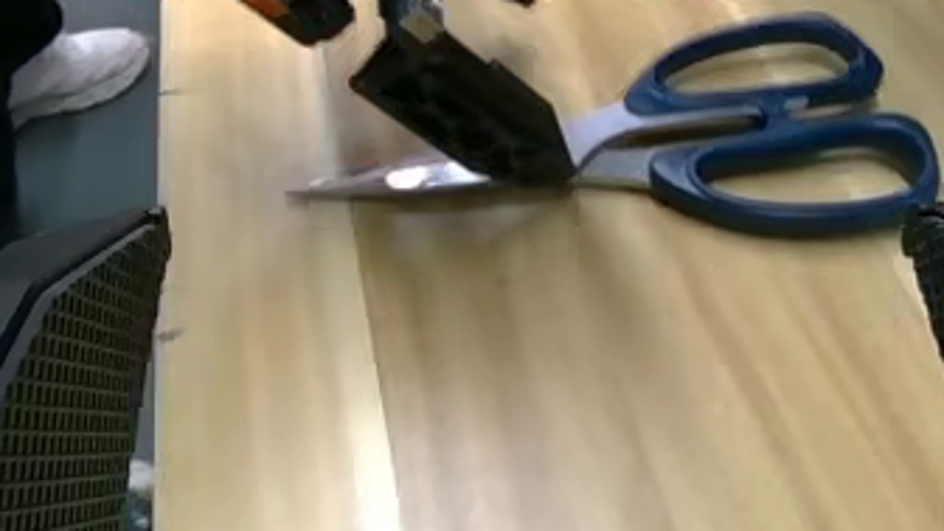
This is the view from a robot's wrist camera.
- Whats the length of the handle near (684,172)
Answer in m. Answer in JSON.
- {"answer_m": 0.080}
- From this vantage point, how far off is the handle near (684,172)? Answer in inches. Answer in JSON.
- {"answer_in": 12.3}
